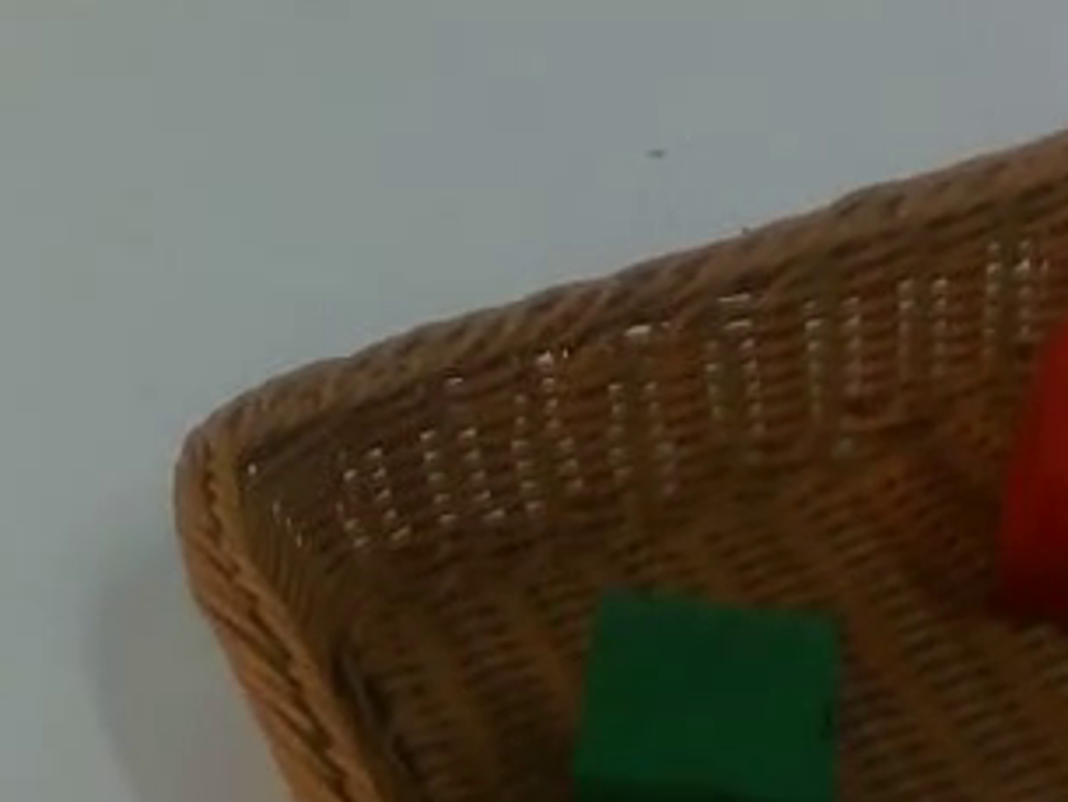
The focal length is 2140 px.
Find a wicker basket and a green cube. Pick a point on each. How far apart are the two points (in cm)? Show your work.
Wicker basket: pixel (761, 418), depth ≈ 51.1 cm
Green cube: pixel (705, 723), depth ≈ 41.3 cm
Offset across the image ≈ 7.7 cm
Depth offset = 51.1 − 41.3 = 9.8 cm
Straight-line distance = √(offset across the image² + depth offset²) = √(7.7² + 9.8²) = 12.5 cm
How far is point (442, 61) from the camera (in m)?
0.648
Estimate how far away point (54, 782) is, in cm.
48.5
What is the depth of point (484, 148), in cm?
62.1
